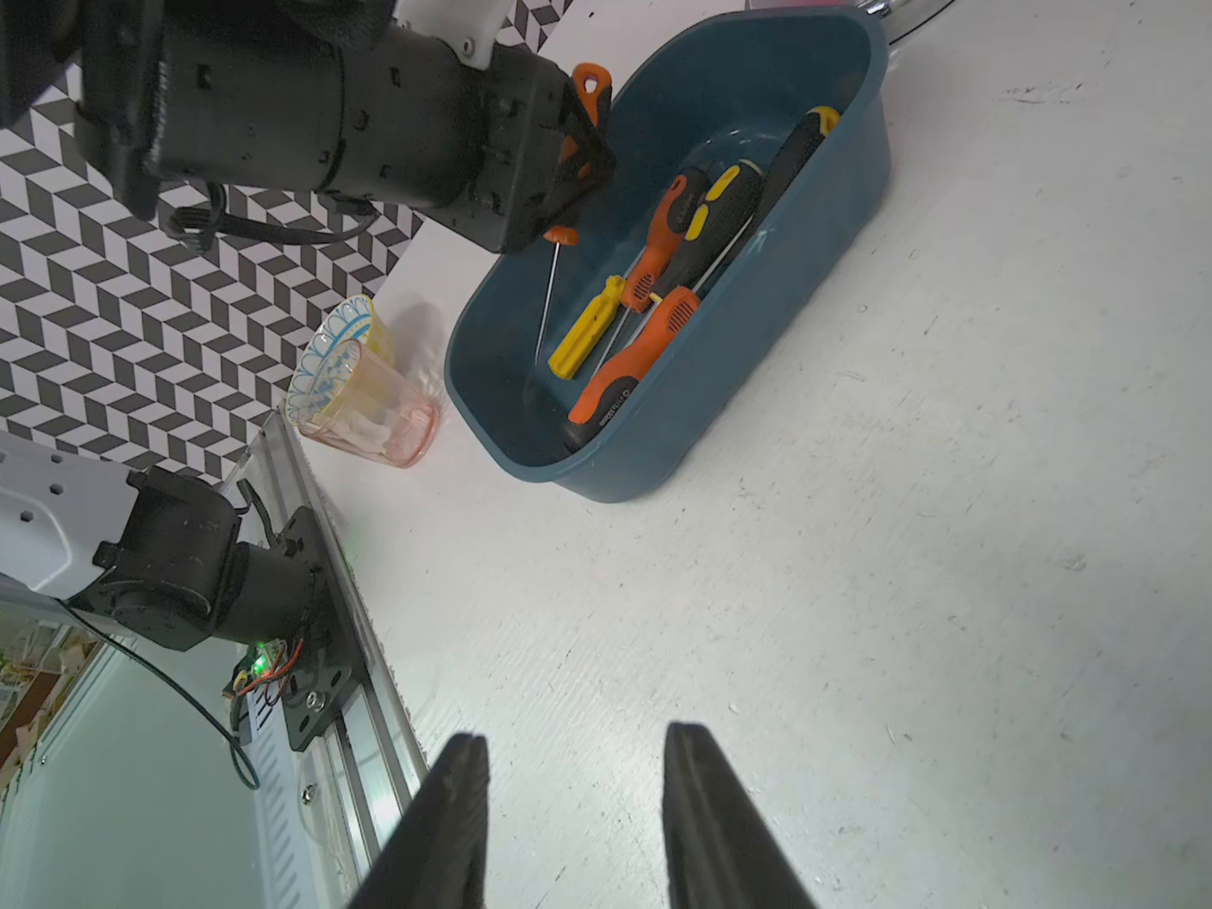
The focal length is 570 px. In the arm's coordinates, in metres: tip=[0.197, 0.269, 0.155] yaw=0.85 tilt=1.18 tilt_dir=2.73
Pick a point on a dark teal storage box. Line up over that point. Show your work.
Dark teal storage box: at (716, 97)
Spot straight below the gripper: (823, 804)
Offset right in the picture ≈ 0.037 m, after correcting for the viewing angle (in raw pixels, the point is left of the landing spot)
Offset up in the picture ≈ 0.325 m
Picture right, in the arm's axes = (cos(yaw), sin(yaw)) = (cos(0.85), sin(0.85)) = (0.660, 0.751)
Picture up, in the arm's axes = (-sin(yaw), cos(yaw)) = (-0.751, 0.660)
Move = offset right * picture right + offset up * picture up = 0.037 * (0.660, 0.751) + 0.325 * (-0.751, 0.660) = (-0.220, 0.242) m
New position = tip + move = (0.197, 0.269) + (-0.220, 0.242) = (-0.023, 0.511) m
Length of the move = sqrt((-0.220)^2 + 0.242^2) = 0.327 m
Lined up before the move (within 0.02 m)? 0.327 >= 0.02, so no
